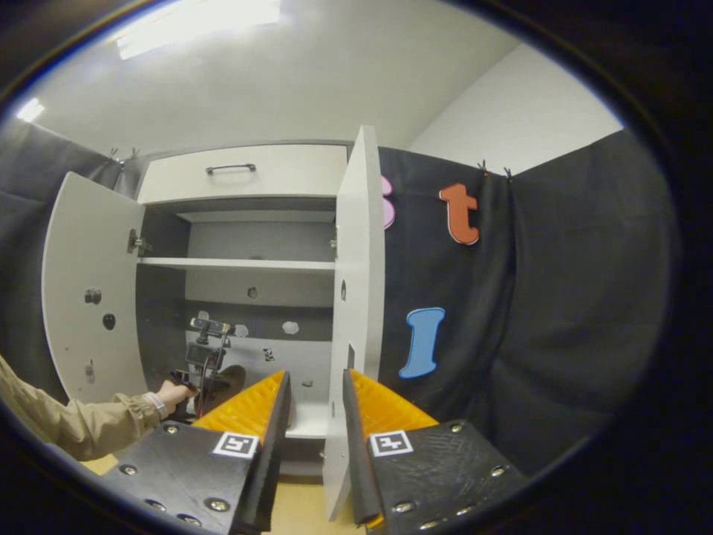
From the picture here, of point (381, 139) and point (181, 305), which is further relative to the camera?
point (381, 139)

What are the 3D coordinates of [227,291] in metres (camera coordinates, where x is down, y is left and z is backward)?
(0.087, 0.409, -0.675)

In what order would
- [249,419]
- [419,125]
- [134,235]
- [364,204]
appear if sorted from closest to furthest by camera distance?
[249,419], [364,204], [134,235], [419,125]

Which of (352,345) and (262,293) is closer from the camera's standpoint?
(352,345)

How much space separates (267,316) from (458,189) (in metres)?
0.868

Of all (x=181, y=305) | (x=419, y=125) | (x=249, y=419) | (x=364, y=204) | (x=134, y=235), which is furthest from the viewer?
(x=419, y=125)

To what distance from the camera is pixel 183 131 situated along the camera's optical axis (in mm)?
1202

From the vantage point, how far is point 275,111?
129.7 cm

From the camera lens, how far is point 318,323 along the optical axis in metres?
0.714

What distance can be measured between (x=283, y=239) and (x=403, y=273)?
1.302ft

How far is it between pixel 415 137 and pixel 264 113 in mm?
1270

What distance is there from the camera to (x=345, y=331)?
0.285m

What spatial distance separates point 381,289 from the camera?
0.647ft

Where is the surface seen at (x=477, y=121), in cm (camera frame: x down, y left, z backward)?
(-103.7, -82.7, -109.1)

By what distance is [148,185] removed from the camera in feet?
1.237

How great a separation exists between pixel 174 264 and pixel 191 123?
1675mm

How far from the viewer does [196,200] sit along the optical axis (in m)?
0.416

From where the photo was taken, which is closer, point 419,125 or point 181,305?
point 181,305

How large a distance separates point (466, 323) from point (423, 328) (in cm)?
20.0

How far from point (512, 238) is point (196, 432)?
1144mm

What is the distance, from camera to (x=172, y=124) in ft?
3.508

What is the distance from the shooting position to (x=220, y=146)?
42.6cm

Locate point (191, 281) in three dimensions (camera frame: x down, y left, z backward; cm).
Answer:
(5.0, 54.8, -65.4)
